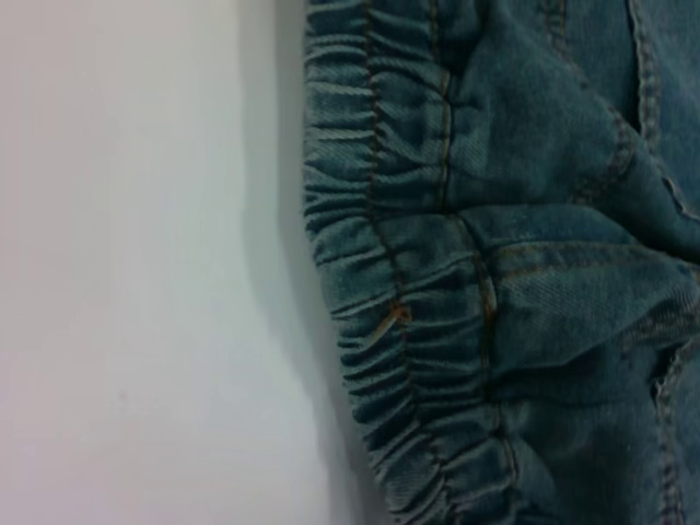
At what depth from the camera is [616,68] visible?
0.826ft

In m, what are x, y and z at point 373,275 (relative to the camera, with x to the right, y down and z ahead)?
(0.009, 0.003, 0.194)

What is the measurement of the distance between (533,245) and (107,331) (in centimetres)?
13.1

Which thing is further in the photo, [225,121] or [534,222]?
[534,222]

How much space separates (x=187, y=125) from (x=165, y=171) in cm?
1.4

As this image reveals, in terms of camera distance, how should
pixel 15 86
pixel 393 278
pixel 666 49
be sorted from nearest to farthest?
pixel 15 86 < pixel 393 278 < pixel 666 49

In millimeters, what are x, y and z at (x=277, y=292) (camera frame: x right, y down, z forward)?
(-18, 7, 184)

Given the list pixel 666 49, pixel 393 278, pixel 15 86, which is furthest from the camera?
pixel 666 49

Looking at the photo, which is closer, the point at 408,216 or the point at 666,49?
the point at 408,216

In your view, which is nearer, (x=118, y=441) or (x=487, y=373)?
(x=118, y=441)

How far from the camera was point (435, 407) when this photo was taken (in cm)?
20.2

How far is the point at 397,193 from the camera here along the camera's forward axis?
20.1 centimetres

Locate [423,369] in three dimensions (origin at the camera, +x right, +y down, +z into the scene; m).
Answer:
(0.024, 0.031, 0.201)

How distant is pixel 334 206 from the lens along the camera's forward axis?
0.192 metres

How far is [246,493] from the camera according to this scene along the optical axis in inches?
6.92

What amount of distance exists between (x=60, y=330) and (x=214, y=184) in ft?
0.172

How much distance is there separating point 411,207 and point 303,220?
1.42 inches

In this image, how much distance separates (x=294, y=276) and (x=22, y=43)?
0.286 feet

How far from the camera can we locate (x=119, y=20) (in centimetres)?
16.6

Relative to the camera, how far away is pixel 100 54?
0.163 m

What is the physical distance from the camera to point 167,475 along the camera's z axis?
0.166 meters

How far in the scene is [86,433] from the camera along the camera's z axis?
0.157m

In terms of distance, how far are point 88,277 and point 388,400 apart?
91mm
